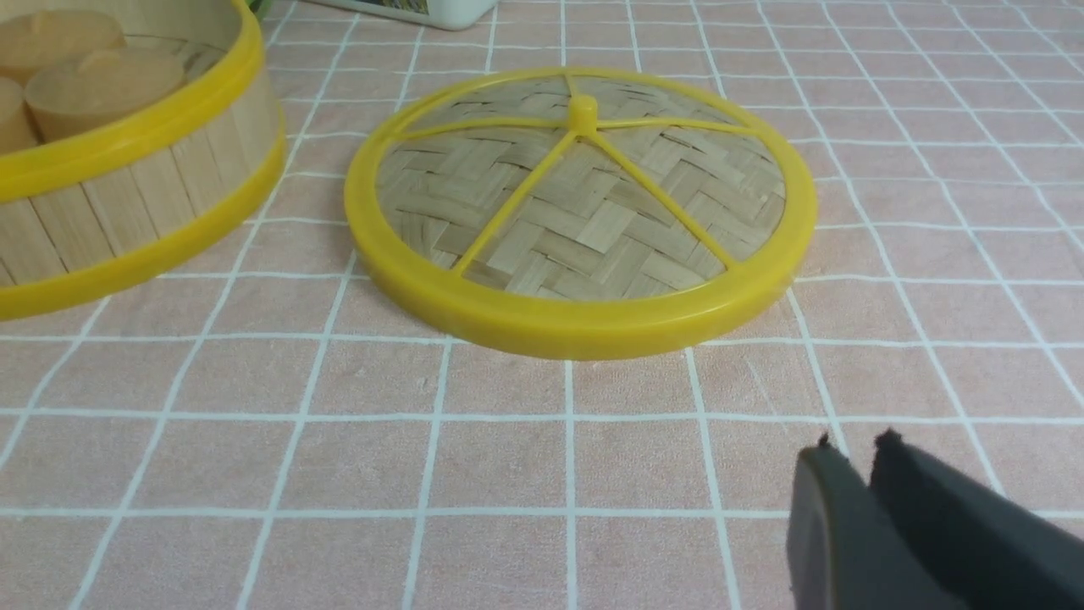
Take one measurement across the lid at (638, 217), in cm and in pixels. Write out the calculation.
Physical size ≈ 21.3 cm
Endpoints: (344, 202), (813, 226)
Apparent size = sqrt((813 - 344)^2 + (226 - 202)^2) = 470 px
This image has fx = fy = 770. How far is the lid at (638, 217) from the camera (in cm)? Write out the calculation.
Depth = focal length * physical size / apparent size = 770 * 21.3 / 470 = 34.9 cm
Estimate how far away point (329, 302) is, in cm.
32.8
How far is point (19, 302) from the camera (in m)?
0.32
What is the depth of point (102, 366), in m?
0.30
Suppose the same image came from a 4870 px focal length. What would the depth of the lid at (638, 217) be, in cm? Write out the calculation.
Depth = focal length * physical size / apparent size = 4870 * 21.3 / 470 = 220.7 cm
